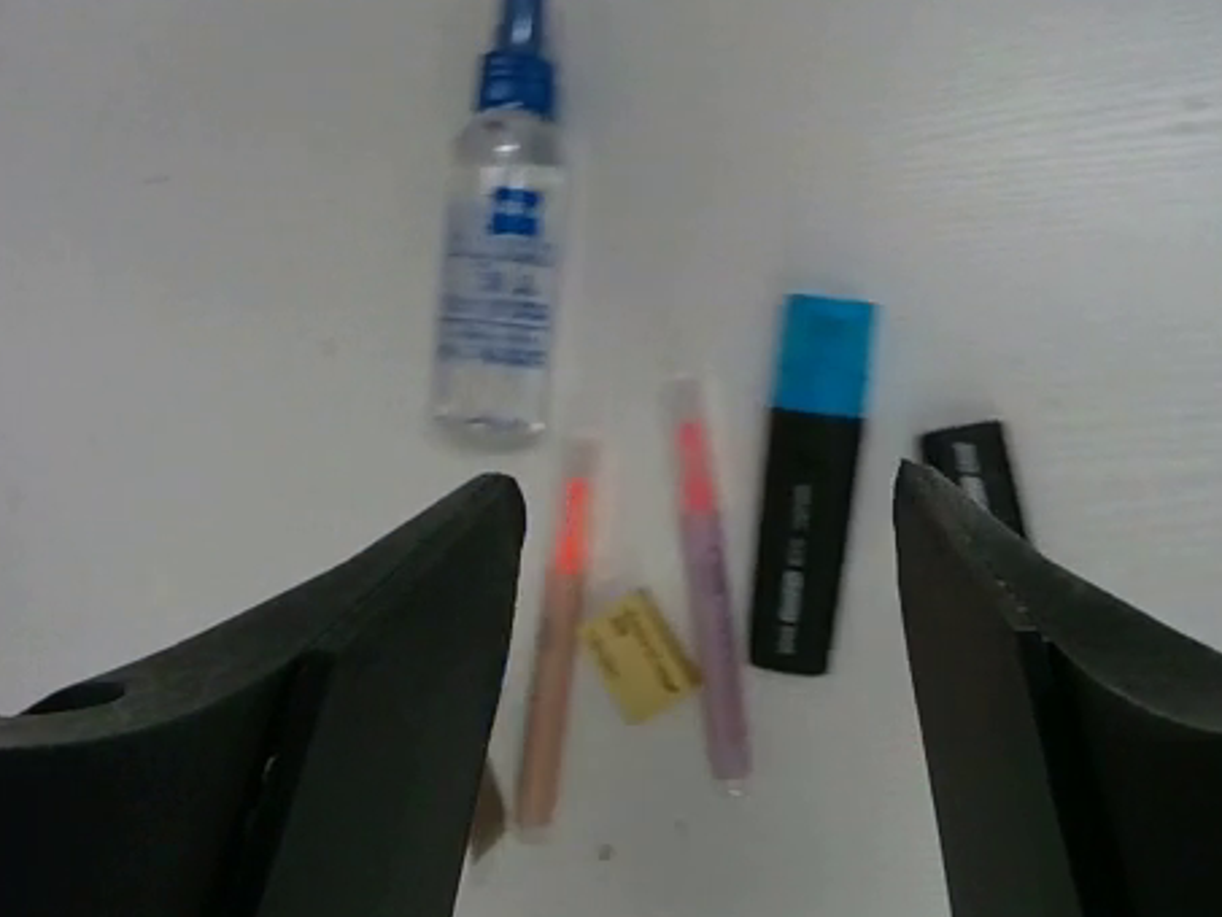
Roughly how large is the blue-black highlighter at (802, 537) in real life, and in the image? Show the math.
True size ≈ 10.2 cm
Endpoints: (787, 670), (830, 300)
Size in pixels = √((830 − 787)² + (670 − 300)²) = 372 px
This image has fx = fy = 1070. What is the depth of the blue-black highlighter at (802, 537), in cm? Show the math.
Distance from the camera = focal length × true size / size in pixels = 1070 × 10.2 / 372 = 29.3 cm
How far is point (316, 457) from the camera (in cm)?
32.8
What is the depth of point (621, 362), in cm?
31.3
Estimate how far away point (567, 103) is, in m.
0.317
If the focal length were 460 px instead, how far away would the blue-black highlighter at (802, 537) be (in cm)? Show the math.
Distance from the camera = focal length × true size / size in pixels = 460 × 10.2 / 372 = 12.6 cm
